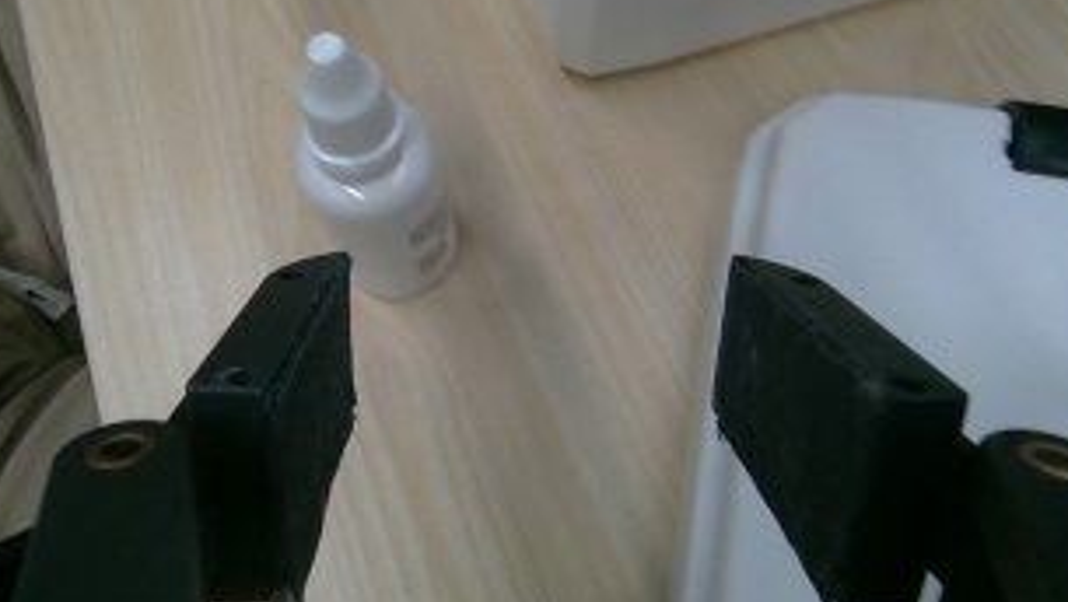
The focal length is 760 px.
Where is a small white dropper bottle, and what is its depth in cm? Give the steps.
Location: (372, 176)
Endpoints: (308, 198), (429, 128)
Apparent span = √((429 - 308)² + (198 - 128)²) = 140 px
Physical span ≈ 2.9 cm
Depth = focal length · physical span / apparent span = 760 · 2.9 / 140 = 15.7 cm
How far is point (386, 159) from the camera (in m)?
0.149
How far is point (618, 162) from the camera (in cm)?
21.1
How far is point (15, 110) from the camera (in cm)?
33.8
